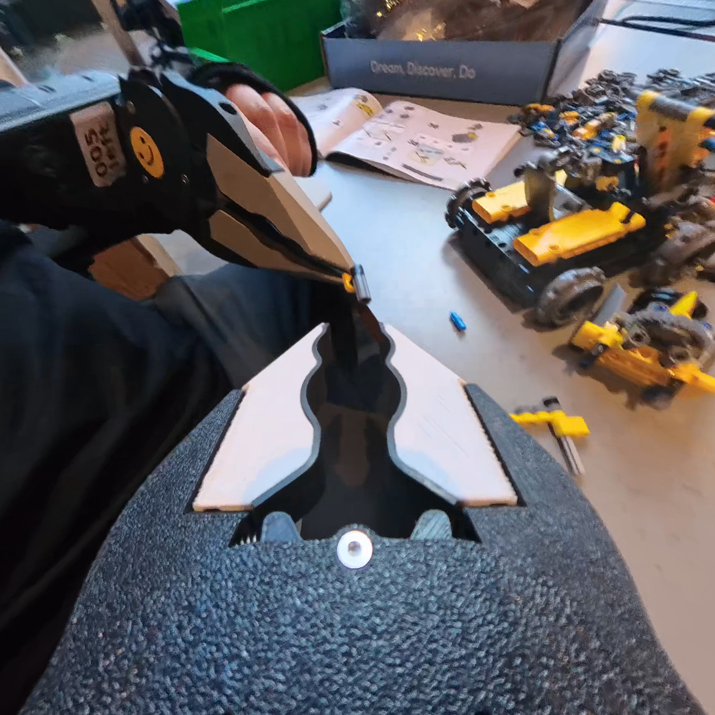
Need to know if the spot at pixel (368,376) is further from the camera than the spot at pixel (184,608). True or false?

True.

Would you say the spot at pixel (474,444) or the spot at pixel (151,645) is farther from the camera? Use a full sentence.

Comparing how far the spot at pixel (474,444) and the spot at pixel (151,645) are from the camera, the farther is the spot at pixel (474,444).

What's the camera depth reading for the spot at pixel (103,238)? Answer in inches. Use a full sentence.

From the viewpoint of this photo, the spot at pixel (103,238) is 14.4 inches away.

I'd like the distance from the camera to the spot at pixel (399,355). Answer in inches. Use a full sentence.

The spot at pixel (399,355) appears at a camera distance of 4.4 inches.

